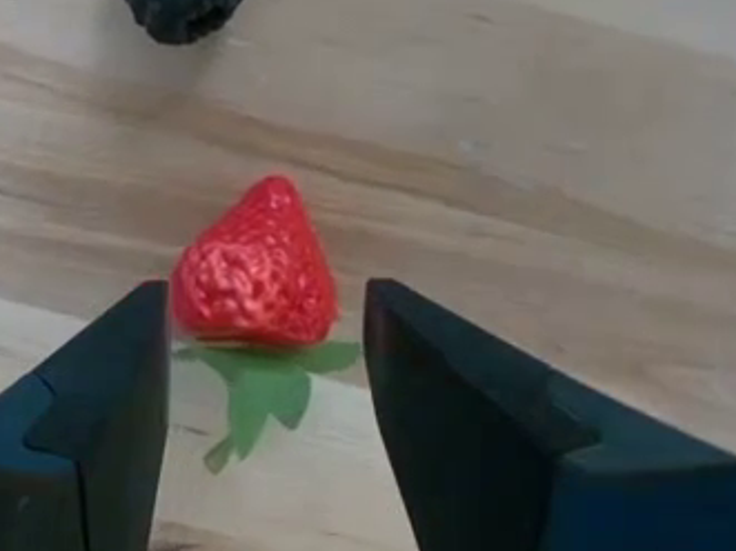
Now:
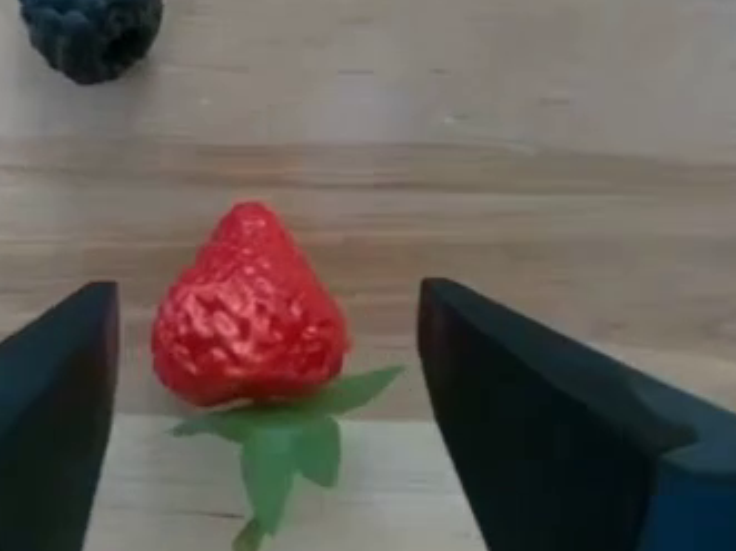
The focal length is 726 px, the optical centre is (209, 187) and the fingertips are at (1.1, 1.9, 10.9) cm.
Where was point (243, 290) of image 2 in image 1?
[262, 256]
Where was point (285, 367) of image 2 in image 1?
[283, 327]
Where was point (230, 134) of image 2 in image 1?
[274, 112]
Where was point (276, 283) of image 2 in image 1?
[291, 255]
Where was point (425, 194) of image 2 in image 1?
[427, 203]
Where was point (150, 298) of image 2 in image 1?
[174, 238]
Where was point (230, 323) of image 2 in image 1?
[246, 281]
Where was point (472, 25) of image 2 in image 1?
[509, 66]
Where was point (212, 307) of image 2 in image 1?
[233, 264]
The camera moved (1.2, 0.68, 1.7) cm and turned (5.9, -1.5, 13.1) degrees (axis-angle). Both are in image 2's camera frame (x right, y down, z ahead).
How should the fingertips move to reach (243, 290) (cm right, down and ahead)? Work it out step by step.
Same point in image 1: (262, 256)
Lens distortion: small
Corrected for the turn = (262, 256) rotated by (-5.9, 1.5, -13.1) degrees = (305, 316)
Disparity in x = 305 − 243 = 62 px
Pixels from centre = 305 − 209 = 96 px
Depth = (focal length × move right − pixels from centre × move ahead) ÷ disparity = (726 × 1.2 − 96 × 1.7) ÷ 62 = (871.2 − 163.2) ÷ 62 = 708 ÷ 62 = 11.4 cm
Right of the camera = (x − centre x) × depth ÷ focal length = (243 − 209) × 11.4 ÷ 726 = 0.5 cm
Down from the camera = (y − centre y) × depth ÷ focal length = (290 − 187) × 11.4 ÷ 726 = 1.6 cm
Offset = (right, down, depth) − fingertips = (0.5, 1.6, 11.4) − (1.1, 1.9, 10.9) = (-0.6, -0.3, 0.5) cm
Would the fingertips close on that exact spot? maybe
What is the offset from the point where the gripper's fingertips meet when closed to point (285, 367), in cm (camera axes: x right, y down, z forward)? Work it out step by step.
Same point in image 1: (283, 327)
Lens distortion: small
Corrected for the turn = (283, 327) rotated by (-5.9, 1.5, -13.1) degrees = (344, 383)
Disparity in x = 344 − 285 = 59 px
Pixels from centre = 344 − 209 = 135 px
Depth = (focal length × move right − pixels from centre × move ahead) ÷ disparity = (726 × 1.2 − 135 × 1.7) ÷ 59 = (871.2 − 229.5) ÷ 59 = 641.7 ÷ 59 = 10.9 cm
Right of the camera = (x − centre x) × depth ÷ focal length = (285 − 209) × 10.9 ÷ 726 = 1.1 cm
Down from the camera = (y − centre y) × depth ÷ focal length = (367 − 187) × 10.9 ÷ 726 = 2.7 cm
Offset = (right, down, depth) − fingertips = (1.1, 2.7, 10.9) − (1.1, 1.9, 10.9) = (0.0, 0.8, 0.0) cm
Would the fingertips close on that exact spot? yes
